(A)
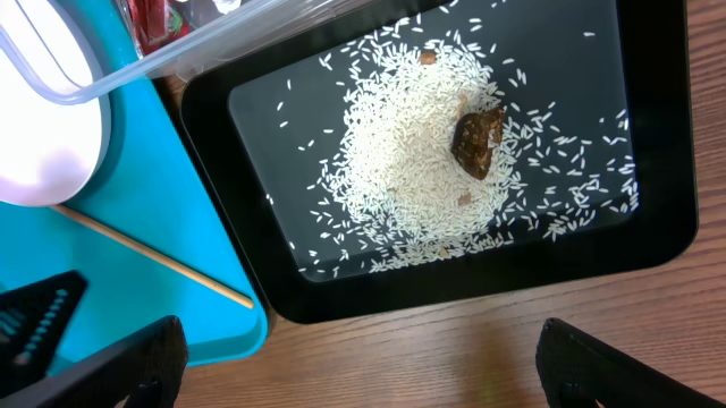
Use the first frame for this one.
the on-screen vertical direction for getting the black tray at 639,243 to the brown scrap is up
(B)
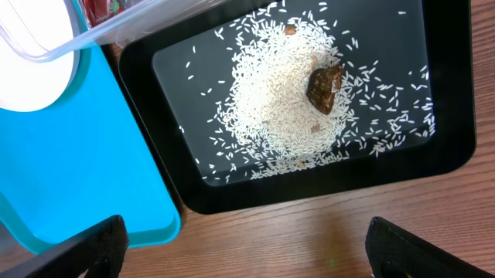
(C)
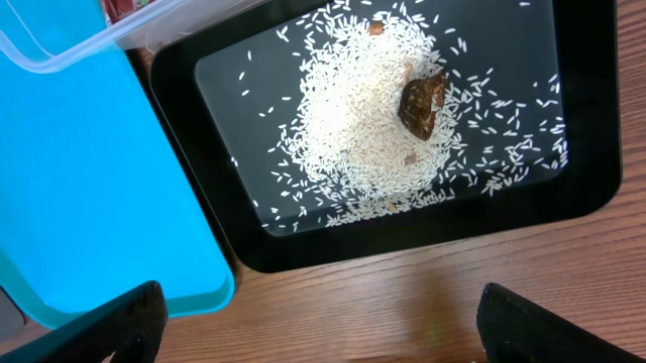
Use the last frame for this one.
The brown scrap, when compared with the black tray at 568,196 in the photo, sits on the left.
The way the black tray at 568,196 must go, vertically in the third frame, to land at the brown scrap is up.
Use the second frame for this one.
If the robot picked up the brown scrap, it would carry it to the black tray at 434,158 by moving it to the right in the frame.
